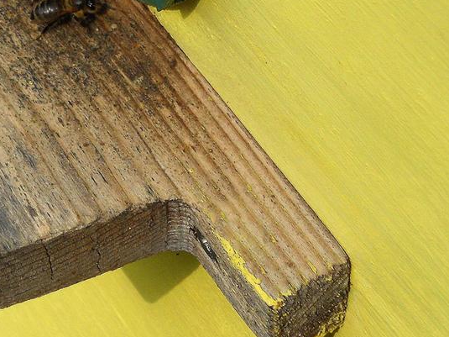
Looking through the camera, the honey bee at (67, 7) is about 294mm away.
